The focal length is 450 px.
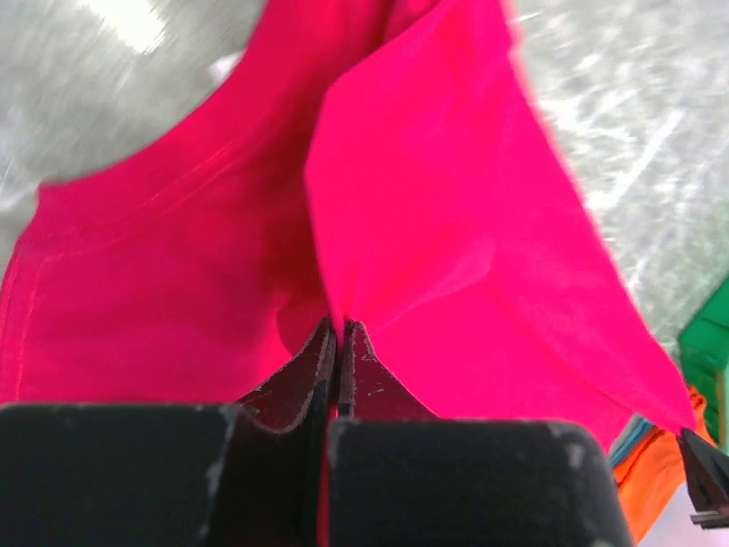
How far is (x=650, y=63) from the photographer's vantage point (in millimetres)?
323

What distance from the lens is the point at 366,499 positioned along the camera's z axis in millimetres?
30

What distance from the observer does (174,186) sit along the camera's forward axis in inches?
7.28

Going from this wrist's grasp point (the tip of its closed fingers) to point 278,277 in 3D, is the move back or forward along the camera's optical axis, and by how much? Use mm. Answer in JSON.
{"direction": "forward", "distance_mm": 75}

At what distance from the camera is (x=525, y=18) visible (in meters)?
0.249

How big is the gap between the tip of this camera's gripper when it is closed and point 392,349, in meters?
0.153

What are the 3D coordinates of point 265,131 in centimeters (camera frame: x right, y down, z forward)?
(-4.2, -6.3, 19.5)

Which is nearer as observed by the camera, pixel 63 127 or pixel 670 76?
pixel 63 127

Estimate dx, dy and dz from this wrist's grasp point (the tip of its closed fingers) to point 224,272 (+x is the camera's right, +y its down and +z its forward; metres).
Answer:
(-0.060, -0.019, 0.062)

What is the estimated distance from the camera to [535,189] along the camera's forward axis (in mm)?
299

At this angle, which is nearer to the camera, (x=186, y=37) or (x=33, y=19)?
(x=33, y=19)

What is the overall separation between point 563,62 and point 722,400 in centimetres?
54.4

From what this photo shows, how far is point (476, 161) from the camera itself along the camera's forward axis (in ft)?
0.870

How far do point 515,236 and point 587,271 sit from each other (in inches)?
4.02

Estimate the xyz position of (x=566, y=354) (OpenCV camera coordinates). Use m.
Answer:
(0.185, 0.071, 0.402)

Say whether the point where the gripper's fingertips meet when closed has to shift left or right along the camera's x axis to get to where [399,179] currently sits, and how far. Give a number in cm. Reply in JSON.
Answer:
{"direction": "right", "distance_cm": 2.5}

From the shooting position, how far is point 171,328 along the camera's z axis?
20.7cm

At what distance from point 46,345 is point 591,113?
34.9 cm

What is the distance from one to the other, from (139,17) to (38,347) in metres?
0.134

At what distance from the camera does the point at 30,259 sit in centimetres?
16.8

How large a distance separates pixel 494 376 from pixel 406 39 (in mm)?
269

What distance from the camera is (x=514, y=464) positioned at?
0.102ft

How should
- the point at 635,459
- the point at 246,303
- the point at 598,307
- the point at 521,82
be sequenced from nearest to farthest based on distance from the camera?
the point at 246,303 → the point at 521,82 → the point at 598,307 → the point at 635,459

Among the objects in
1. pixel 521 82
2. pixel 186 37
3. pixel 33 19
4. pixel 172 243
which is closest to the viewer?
pixel 33 19

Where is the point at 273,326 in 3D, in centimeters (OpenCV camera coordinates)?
(-4.6, 2.6, 23.3)

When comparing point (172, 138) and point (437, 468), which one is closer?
point (437, 468)

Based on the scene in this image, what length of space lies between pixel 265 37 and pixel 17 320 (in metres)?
0.150
